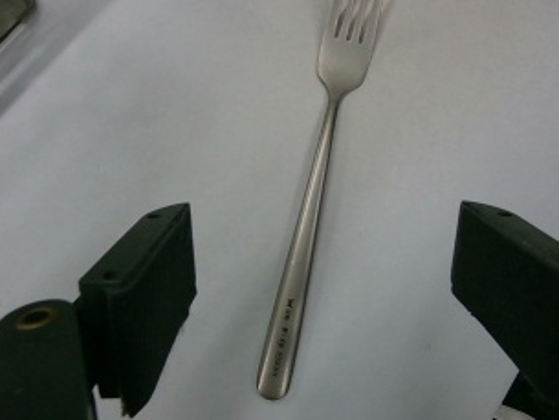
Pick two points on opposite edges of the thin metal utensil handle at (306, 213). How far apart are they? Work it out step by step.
Physical span ≈ 12.9 cm
Endpoints: (269, 398), (330, 98)
Apparent span = √((330 − 269)² + (398 − 98)²) = 306 px
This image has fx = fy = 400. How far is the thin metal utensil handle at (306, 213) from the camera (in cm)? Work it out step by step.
Depth = focal length × physical span ÷ apparent span = 400 × 12.9 ÷ 306 = 16.9 cm
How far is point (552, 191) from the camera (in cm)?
17.6
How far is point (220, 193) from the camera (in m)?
0.17
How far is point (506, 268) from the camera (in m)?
0.08
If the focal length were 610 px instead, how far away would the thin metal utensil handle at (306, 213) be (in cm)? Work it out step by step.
Depth = focal length × physical span ÷ apparent span = 610 × 12.9 ÷ 306 = 25.7 cm
